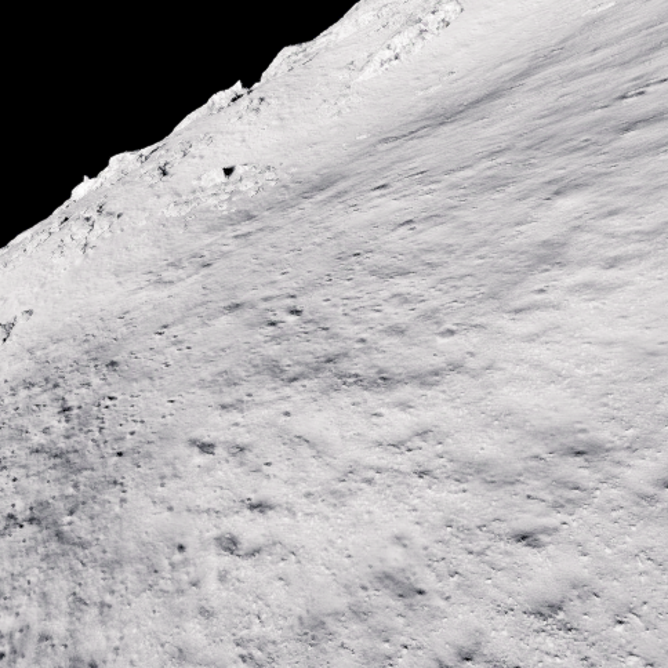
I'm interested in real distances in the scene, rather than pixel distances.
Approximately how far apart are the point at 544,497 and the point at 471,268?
25.5 feet

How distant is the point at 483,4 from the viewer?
4086 cm

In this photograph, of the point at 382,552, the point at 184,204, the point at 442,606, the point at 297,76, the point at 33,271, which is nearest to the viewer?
the point at 442,606

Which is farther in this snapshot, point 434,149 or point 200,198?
point 200,198

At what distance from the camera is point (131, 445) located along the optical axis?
14781 millimetres

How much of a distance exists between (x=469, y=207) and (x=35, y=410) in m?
21.2

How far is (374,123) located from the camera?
35.8m

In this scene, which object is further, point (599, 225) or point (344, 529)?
point (599, 225)

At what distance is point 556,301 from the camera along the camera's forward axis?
11.6 metres

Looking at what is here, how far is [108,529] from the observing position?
12.2 m

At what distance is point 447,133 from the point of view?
2544 cm

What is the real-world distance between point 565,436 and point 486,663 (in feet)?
13.6

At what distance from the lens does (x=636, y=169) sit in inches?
541

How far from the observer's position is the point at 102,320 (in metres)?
27.3

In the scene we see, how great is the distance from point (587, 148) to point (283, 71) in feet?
160

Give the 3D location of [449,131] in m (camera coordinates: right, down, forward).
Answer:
(6.75, -12.01, 25.55)

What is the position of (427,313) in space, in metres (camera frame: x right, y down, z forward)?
(2.80, -0.66, 13.59)

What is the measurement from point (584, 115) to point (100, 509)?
22.8m

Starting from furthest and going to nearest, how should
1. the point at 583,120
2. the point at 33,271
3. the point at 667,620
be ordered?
the point at 33,271 → the point at 583,120 → the point at 667,620

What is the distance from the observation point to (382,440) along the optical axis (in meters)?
10.8

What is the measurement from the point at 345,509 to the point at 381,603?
202 centimetres

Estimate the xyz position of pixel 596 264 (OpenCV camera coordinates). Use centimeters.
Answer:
(684, -188, 1179)

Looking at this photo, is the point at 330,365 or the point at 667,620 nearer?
the point at 667,620
